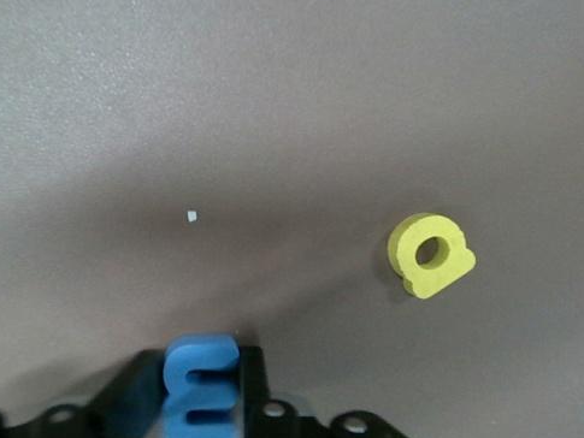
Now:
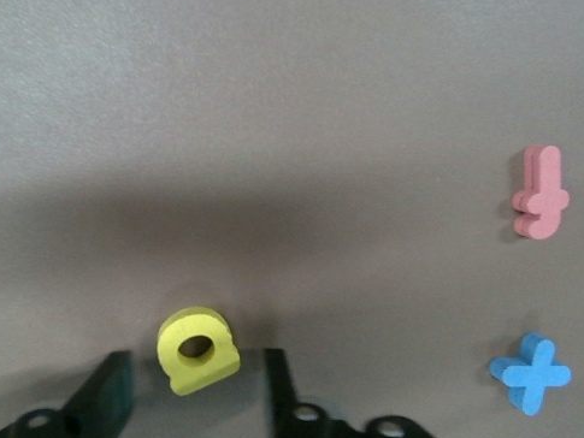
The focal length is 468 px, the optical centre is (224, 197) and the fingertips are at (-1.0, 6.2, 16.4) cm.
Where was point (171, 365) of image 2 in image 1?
[411, 269]
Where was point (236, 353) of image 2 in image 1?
[469, 250]
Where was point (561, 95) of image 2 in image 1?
out of view
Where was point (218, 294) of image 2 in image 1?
[439, 199]
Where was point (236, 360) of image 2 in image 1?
[471, 257]
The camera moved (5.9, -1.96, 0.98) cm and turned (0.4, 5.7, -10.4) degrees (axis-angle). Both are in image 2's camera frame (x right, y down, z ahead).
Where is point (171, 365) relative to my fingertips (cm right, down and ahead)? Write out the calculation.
Match in image 1: (411, 269)
Lens distortion: small
Corrected for the turn = (411, 269) rotated by (-0.4, -5.7, 10.4) degrees = (344, 297)
Disparity in x = 344 - 171 = 173 px
Pixels from centre = 344 - 224 = 120 px
Depth = (focal length × move right - pixels from centre × move ahead) / disparity = (468 × 5.9 - 120 × 0.98) / 173 = (2761.2 - 117.6) / 173 = 2643.6 / 173 = 15.3 cm
Right of the camera = (x - centre x) × depth / focal length = (171 - 224) × 15.3 / 468 = -1.7 cm
Down from the camera = (y - centre y) × depth / focal length = (365 - 197) × 15.3 / 468 = 5.5 cm
From the fingertips = (right, down, depth) - fingertips = (-1.7, 5.5, 15.3) - (-1.0, 6.2, 16.4) = (-0.7, -0.7, -1.1) cm
Is that point where the fingertips would close? yes
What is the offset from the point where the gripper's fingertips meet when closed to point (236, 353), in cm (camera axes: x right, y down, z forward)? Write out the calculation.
Match in image 1: (469, 250)
Lens distortion: small
Corrected for the turn = (469, 250) rotated by (-0.4, -5.7, 10.4) degrees = (400, 288)
Disparity in x = 400 - 236 = 164 px
Pixels from centre = 400 - 224 = 176 px
Depth = (focal length × move right - pixels from centre × move ahead) / disparity = (468 × 5.9 - 176 × 0.98) / 164 = (2761.2 - 172.48) / 164 = 2588.72 / 164 = 15.8 cm
Right of the camera = (x - centre x) × depth / focal length = (236 - 224) × 15.8 / 468 = 0.4 cm
Down from the camera = (y - centre y) × depth / focal length = (353 - 197) × 15.8 / 468 = 5.3 cm
From the fingertips = (right, down, depth) - fingertips = (0.4, 5.3, 15.8) - (-1.0, 6.2, 16.4) = (1.4, -0.9, -0.6) cm
Is that point where the fingertips would close? yes
